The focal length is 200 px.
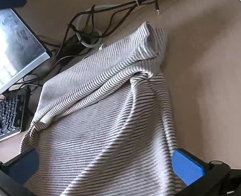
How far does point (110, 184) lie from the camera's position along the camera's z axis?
0.699 ft

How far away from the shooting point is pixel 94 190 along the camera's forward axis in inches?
8.58

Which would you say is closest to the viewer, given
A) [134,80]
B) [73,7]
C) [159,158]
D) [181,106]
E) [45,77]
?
[159,158]

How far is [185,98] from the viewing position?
0.24 meters

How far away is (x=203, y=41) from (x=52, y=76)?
0.44 meters

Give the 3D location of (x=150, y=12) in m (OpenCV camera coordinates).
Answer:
(0.072, -0.198, 0.447)

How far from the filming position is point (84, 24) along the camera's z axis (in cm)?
49.8

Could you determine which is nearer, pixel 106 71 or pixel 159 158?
pixel 159 158

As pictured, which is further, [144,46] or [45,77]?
[45,77]

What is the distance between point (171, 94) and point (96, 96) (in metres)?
0.13

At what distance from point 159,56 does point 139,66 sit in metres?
0.04

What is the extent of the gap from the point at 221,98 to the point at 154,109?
0.266 feet

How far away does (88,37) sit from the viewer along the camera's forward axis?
0.50 metres

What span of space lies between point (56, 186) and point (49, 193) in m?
0.02

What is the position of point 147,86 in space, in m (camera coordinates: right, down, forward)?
(0.035, -0.014, 0.266)

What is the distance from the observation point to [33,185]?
0.28 meters

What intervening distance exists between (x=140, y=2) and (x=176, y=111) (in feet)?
1.07

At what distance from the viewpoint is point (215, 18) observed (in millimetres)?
299

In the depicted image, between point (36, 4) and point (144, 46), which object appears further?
point (36, 4)

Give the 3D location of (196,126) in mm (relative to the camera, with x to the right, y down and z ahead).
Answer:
(81, 29, 205)

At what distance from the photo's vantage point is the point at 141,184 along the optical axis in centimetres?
18.9

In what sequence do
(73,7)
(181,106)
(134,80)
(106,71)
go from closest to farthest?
(181,106), (134,80), (106,71), (73,7)

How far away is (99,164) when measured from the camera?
225 mm
